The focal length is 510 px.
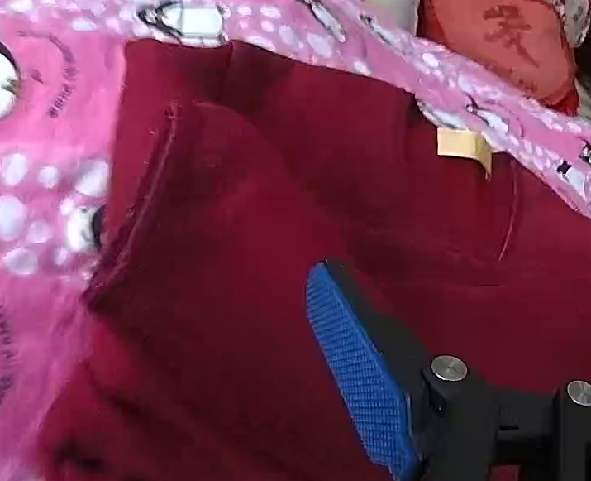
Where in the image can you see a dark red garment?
[321,194]

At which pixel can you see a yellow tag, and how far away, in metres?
[463, 145], 0.285 metres

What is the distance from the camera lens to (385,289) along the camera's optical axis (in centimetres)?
23.9

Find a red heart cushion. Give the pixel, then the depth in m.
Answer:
(498,29), 0.811 m

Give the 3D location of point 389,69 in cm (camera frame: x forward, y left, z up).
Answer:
(37.3, -7.7, 12.5)

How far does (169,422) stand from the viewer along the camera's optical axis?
0.490 feet

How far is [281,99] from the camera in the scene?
8.81 inches

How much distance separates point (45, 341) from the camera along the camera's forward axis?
15.7 cm

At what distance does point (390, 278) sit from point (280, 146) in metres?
0.082

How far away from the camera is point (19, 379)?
0.472ft

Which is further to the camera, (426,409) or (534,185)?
(534,185)

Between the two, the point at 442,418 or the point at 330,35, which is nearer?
the point at 442,418

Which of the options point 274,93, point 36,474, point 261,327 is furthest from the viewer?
point 274,93

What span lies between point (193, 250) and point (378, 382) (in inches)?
3.53

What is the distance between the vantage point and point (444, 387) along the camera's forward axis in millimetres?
83

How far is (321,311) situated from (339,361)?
0.014m

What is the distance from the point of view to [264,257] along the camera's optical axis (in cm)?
17.5

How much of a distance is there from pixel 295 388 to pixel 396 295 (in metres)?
0.086

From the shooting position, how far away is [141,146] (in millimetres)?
162

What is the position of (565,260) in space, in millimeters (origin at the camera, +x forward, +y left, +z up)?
(310, -184, -22)
